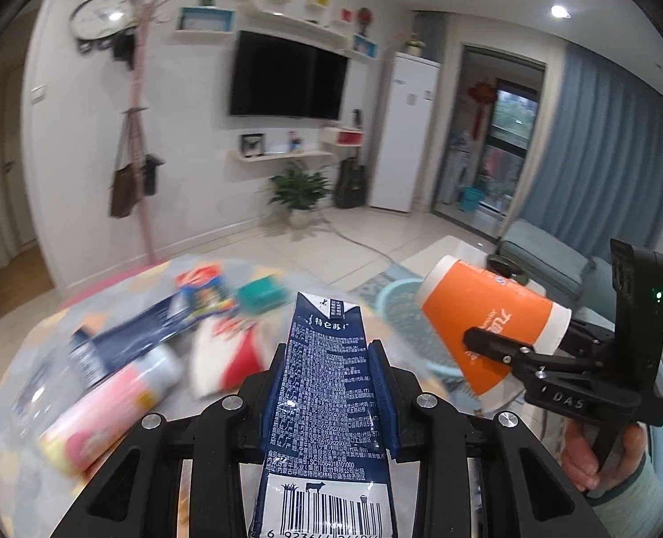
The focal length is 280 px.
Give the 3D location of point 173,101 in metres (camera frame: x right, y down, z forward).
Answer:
(-0.926, -1.007, 1.200)

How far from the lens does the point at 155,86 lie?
1.06 m

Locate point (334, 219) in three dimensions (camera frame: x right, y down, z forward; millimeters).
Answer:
(26, -454, 2470)

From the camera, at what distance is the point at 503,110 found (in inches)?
119.30

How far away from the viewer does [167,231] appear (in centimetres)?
158.7

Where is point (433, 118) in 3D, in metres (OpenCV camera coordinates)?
(1.097, -1.654, 2.520)

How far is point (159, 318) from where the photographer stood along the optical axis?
224mm

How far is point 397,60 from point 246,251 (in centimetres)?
222.4

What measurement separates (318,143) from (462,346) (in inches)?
93.20

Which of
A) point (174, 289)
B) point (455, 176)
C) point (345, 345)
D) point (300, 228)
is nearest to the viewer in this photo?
point (345, 345)

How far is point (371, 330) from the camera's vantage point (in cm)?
32.6

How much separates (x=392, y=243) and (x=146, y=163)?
187.7 centimetres

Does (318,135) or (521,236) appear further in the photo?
(318,135)

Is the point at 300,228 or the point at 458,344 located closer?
the point at 458,344

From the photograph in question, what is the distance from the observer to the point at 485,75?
294.7 cm

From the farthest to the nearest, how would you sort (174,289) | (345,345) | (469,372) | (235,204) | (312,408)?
(235,204) → (174,289) → (469,372) → (345,345) → (312,408)

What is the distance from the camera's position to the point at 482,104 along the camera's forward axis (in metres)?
3.19

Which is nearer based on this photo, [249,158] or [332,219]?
[249,158]

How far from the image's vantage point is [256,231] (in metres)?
2.08

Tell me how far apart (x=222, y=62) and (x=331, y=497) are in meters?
1.96

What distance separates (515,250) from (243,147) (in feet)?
6.54

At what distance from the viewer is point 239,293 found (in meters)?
0.33

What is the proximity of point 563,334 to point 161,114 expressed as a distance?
72.29 inches
